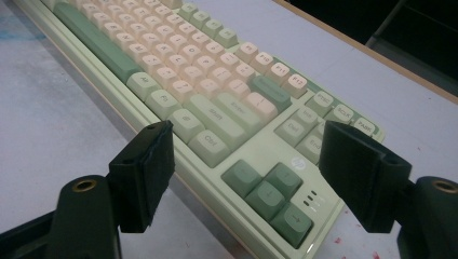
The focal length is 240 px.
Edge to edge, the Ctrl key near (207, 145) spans 2.3 centimeters.
